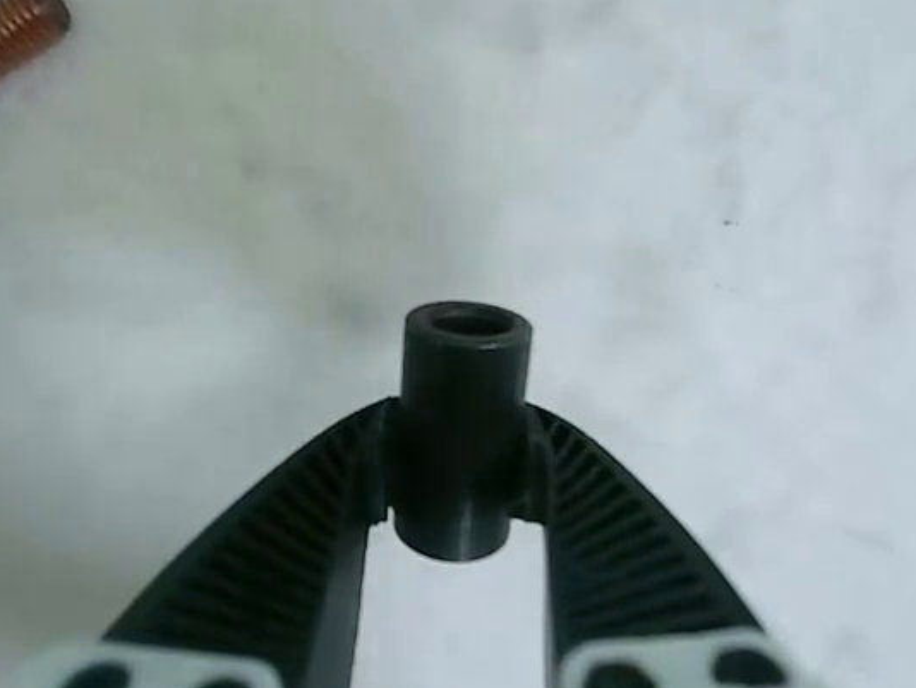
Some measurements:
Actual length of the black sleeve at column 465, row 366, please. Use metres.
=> 0.041 m
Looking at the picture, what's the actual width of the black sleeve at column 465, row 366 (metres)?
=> 0.021 m
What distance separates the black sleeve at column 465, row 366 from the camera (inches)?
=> 4.4 in
